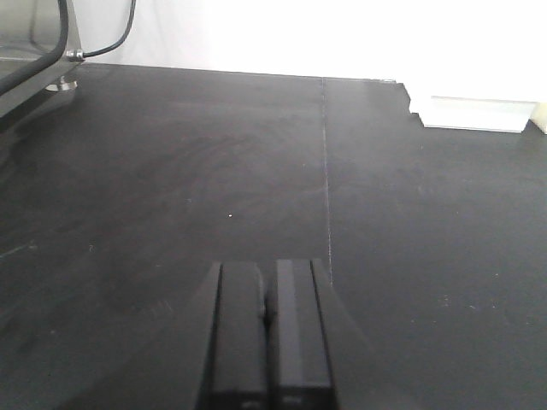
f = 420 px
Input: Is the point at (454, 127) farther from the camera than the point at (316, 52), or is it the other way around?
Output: The point at (316, 52)
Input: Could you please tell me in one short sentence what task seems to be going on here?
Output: No clear task is under way, as the gripper is just above a mostly empty surface and isn't visibly holding anything.
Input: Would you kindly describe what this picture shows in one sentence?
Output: A dark gripper points out over a mostly bare black tabletop, with a metallic piece of equipment and a cable at the upper left and a white object at the upper right.
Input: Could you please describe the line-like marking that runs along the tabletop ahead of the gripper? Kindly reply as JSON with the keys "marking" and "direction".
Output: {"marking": "thin, pale straight line or seam", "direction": "roughly vertical in the image, from the far edge towards the gripper"}
